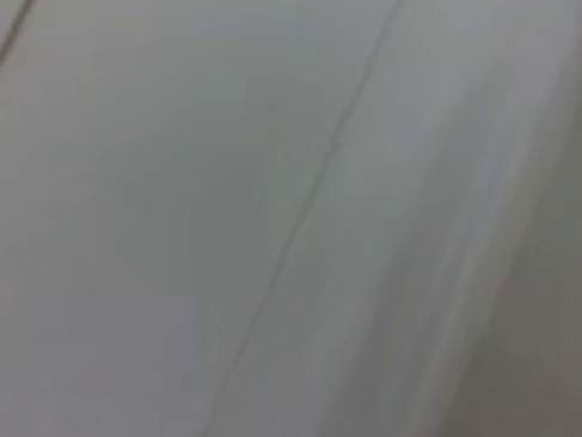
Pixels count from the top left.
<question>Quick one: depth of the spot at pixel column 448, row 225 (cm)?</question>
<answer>113.0 centimetres.</answer>
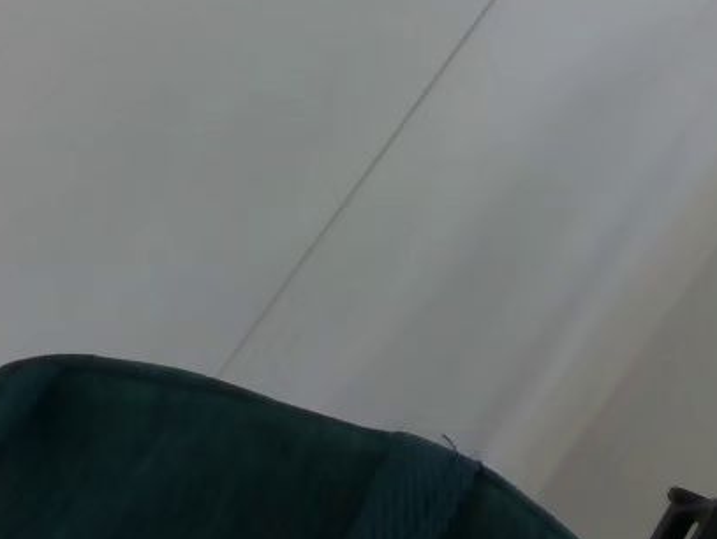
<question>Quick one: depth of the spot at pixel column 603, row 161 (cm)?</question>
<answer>110.6 centimetres.</answer>
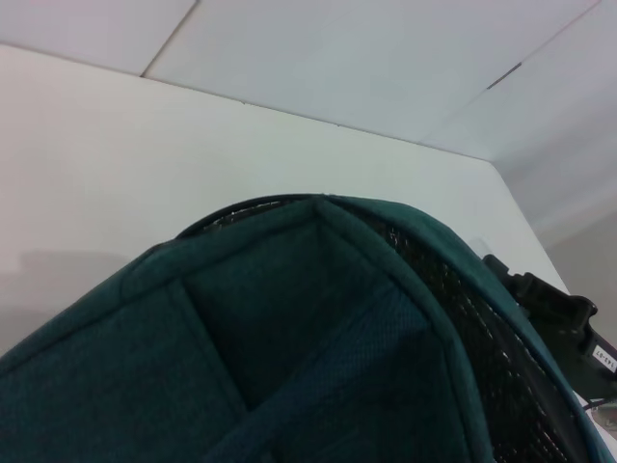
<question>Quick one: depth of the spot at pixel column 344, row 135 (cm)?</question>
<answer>61.3 centimetres.</answer>
